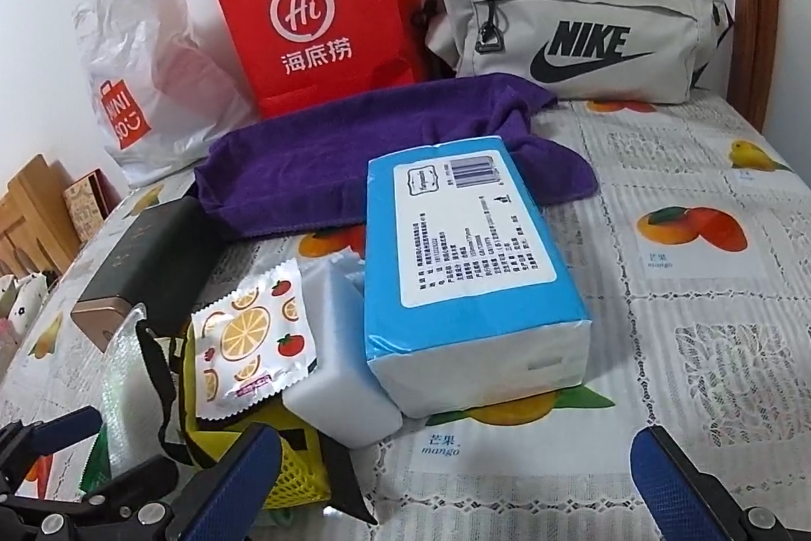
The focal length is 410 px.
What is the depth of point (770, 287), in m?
0.211
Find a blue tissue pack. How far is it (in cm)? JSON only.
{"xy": [475, 313], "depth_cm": 15.7}
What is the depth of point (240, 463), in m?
0.083
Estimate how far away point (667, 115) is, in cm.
38.6
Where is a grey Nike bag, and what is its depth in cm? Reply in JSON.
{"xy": [580, 27], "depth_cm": 35.5}
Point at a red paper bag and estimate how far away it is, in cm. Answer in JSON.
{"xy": [320, 3], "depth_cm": 36.1}
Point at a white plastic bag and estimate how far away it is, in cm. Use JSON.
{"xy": [160, 96], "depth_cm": 36.6}
